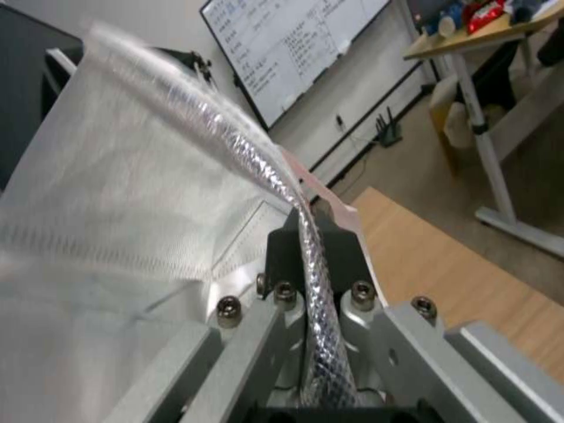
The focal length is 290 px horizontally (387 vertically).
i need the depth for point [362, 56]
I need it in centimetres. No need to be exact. Somewhere near 274 centimetres.
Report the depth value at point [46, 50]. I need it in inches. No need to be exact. That's 41 inches.
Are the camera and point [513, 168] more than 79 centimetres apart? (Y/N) Y.
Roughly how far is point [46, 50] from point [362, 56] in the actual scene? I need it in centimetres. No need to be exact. ~246 centimetres
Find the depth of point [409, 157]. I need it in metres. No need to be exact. 2.33 metres or so.
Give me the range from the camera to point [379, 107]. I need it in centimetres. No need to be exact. Looks like 284 centimetres.
